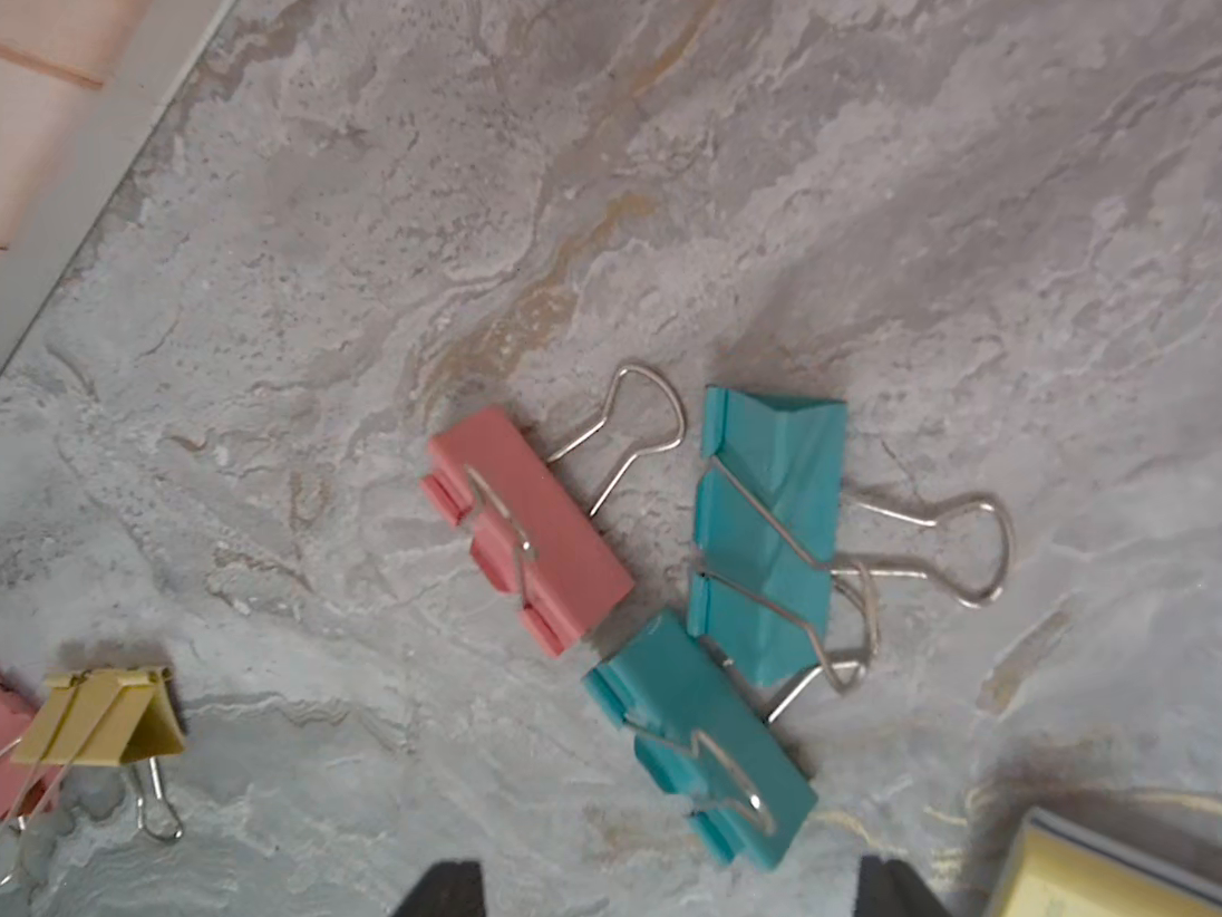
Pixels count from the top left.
the teal clip at (707, 749) camera range (cm) = 16
the yellow clip at (105, 721) camera range (cm) = 23
length estimate for the teal clip at (707, 749) (cm) = 5
the teal clip at (707, 749) grip opening (cm) = 3
